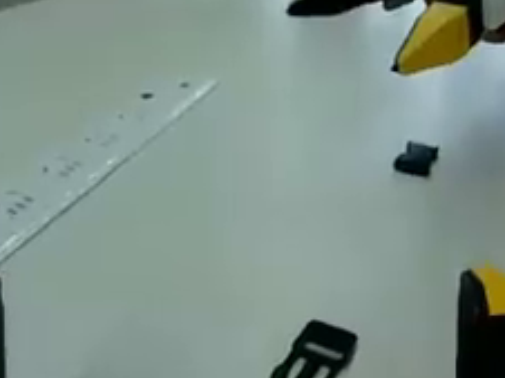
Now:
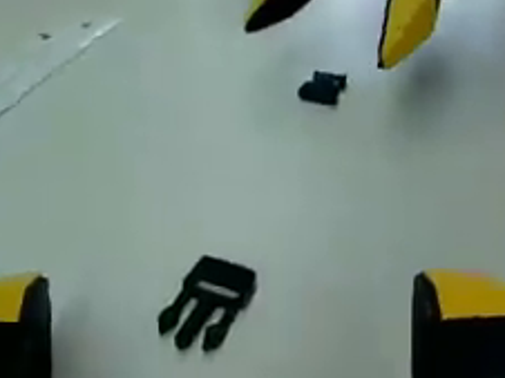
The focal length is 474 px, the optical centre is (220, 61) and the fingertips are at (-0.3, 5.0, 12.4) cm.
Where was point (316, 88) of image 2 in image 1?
[409, 159]
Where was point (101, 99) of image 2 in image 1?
[206, 163]
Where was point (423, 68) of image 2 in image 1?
out of view
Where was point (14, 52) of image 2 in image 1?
[114, 109]
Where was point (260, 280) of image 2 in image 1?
[360, 342]
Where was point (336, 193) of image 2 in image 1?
[426, 260]
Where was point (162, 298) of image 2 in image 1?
[273, 358]
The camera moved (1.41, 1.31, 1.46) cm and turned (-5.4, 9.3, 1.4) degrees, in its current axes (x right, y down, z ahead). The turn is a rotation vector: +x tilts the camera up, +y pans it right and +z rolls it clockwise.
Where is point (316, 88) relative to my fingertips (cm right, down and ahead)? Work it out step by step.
In image 1: (409, 159)
Lens distortion: too large to triangulate
Depth ≈ 24.7 cm
Right of the camera = (x − centre x) × depth / focal length = (316 − 220) × 24.7 / 474 = 5.0 cm
Down from the camera = (y − centre y) × depth / focal length = (88 − 61) × 24.7 / 474 = 1.4 cm
From the fingertips = (right, down, depth) − fingertips = (5.0, 1.4, 24.7) − (-0.3, 5.0, 12.4) = (5.3, -3.6, 12.3) cm
If I closed now, would that point be between the fingertips? no
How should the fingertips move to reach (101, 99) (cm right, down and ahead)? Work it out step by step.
In image 1: (206, 163)
Lens distortion: small
Corrected for the turn = (206, 163) rotated by (5.4, -9.3, -1.4) degrees = (131, 120)
Shift in x = 131 − 101 = 30 px
Pixels from centre = 131 − 220 = -89 px
Depth = (focal length × move right − pixels from centre × move ahead) / shift = (474 × 1.41 − (-89) × 1.46) / 30 = (668.34 − (-129.94)) / 30 = 798.28 / 30 = 26.6 cm
Right of the camera = (x − centre x) × depth / focal length = (101 − 220) × 26.6 / 474 = -6.7 cm
Down from the camera = (y − centre y) × depth / focal length = (99 − 61) × 26.6 / 474 = 2.1 cm
From the fingertips = (right, down, depth) − fingertips = (-6.7, 2.1, 26.6) − (-0.3, 5.0, 12.4) = (-6.4, -2.9, 14.2) cm
If I closed now, would that point be between the fingertips? no
